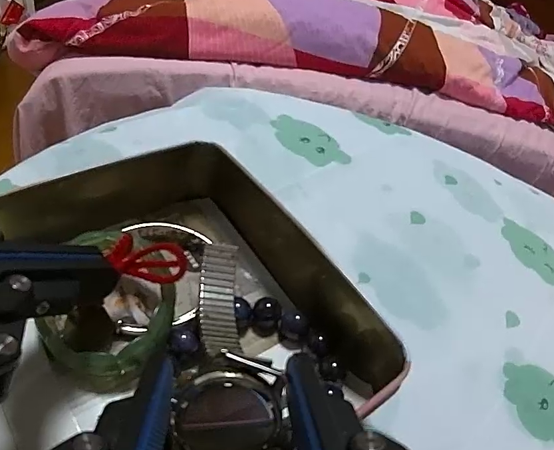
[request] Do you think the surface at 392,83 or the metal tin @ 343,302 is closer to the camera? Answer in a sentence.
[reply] Looking at the surface at 392,83 and the metal tin @ 343,302, what sits nearer the lens is the metal tin @ 343,302.
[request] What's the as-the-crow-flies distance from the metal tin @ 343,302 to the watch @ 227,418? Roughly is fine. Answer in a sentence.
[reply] The straight-line distance between the metal tin @ 343,302 and the watch @ 227,418 is 7 cm.
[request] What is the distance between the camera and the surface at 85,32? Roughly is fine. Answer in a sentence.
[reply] Measured from the camera, the surface at 85,32 is 68 cm away.
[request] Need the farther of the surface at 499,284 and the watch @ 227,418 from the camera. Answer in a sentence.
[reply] Between the surface at 499,284 and the watch @ 227,418, the one lying at greater depth is the surface at 499,284.
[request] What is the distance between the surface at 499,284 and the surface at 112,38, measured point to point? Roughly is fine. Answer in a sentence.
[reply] The distance separating the surface at 499,284 and the surface at 112,38 is roughly 76 cm.
